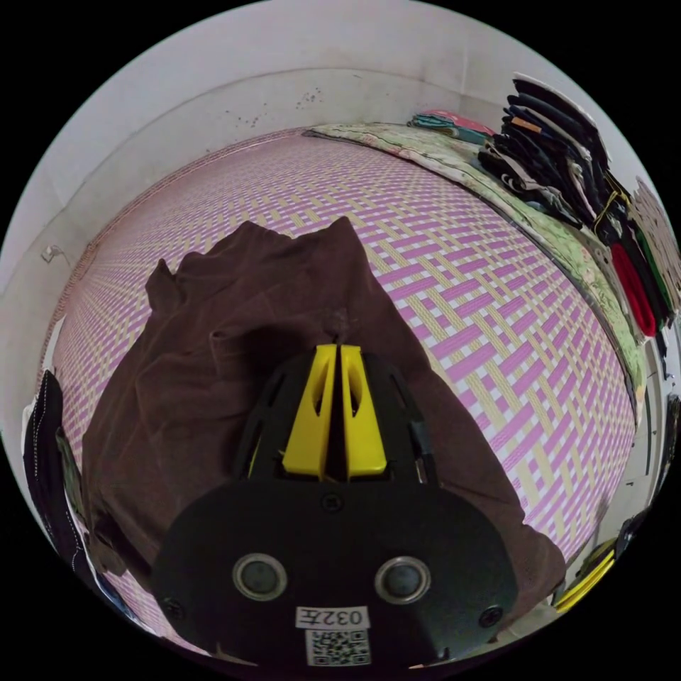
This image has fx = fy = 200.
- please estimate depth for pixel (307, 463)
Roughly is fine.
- About 60 millimeters.
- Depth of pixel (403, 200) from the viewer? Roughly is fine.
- About 315 millimeters.
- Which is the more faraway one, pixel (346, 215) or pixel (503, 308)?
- Pixel (346, 215).
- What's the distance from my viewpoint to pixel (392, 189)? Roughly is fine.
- About 340 millimeters.
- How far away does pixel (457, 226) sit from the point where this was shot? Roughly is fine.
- About 276 millimeters.
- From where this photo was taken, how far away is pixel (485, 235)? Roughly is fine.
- About 269 millimeters.
